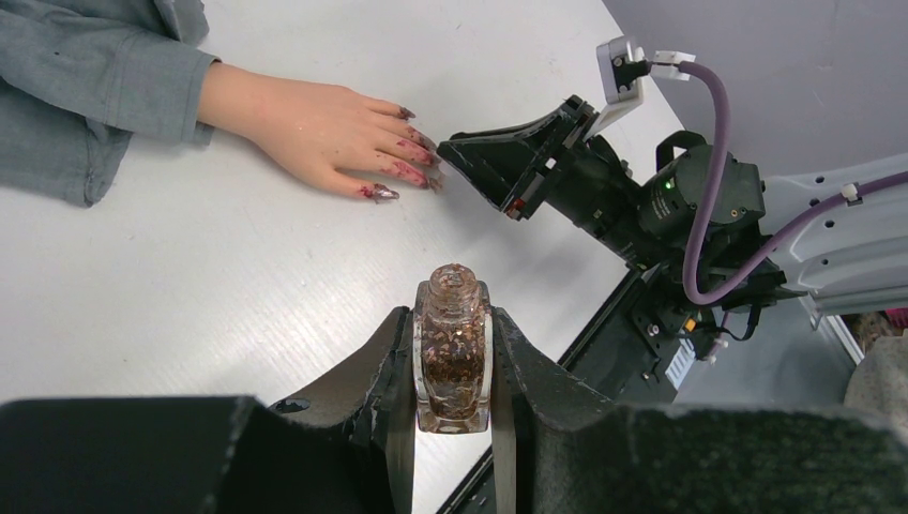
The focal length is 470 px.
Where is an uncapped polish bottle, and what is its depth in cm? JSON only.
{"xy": [454, 364], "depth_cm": 11.7}
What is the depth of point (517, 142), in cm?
37.3
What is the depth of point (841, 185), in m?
0.330
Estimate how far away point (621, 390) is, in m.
0.507
